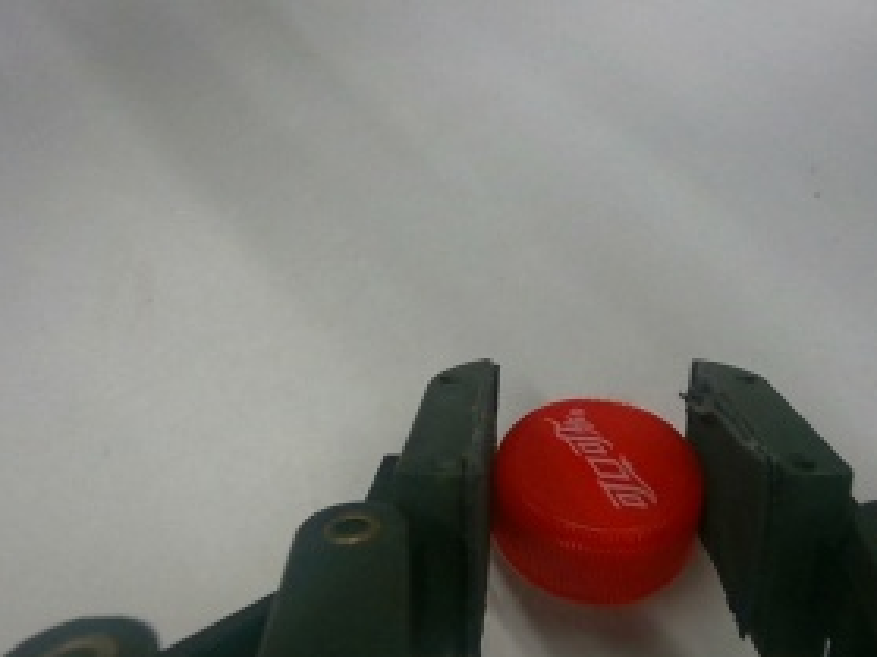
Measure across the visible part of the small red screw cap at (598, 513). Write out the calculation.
Physical size ≈ 2.5 cm
Opposite edges: (598, 400), (598, 605)
Size in pixels = 605 - 400 = 205 px
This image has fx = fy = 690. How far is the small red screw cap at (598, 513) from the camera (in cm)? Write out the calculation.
Depth = focal length × physical size / size in pixels = 690 × 2.5 / 205 = 8.4 cm
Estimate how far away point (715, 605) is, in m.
0.103
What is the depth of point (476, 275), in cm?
13.1
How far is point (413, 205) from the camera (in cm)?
13.9
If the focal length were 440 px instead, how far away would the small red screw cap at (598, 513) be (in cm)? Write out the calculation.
Depth = focal length × physical size / size in pixels = 440 × 2.5 / 205 = 5.4 cm
